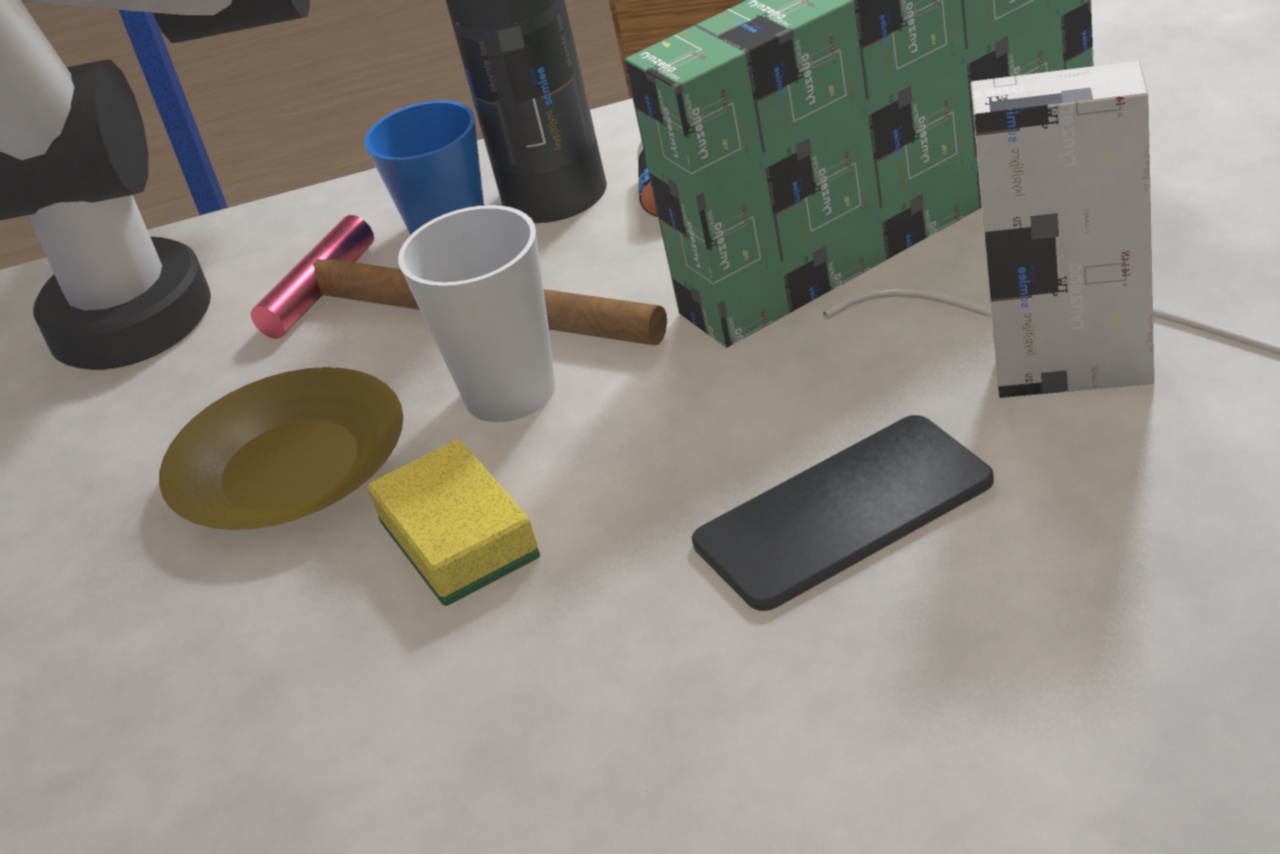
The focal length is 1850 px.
Relative to the camera, the hammer at 391,289 sits at a depth of 1.21 m.
Measured from the camera, the cup at 485,310 is 1.05 m away.
From pixel 797,94 to the hammer at 391,289 it is 0.31 m.
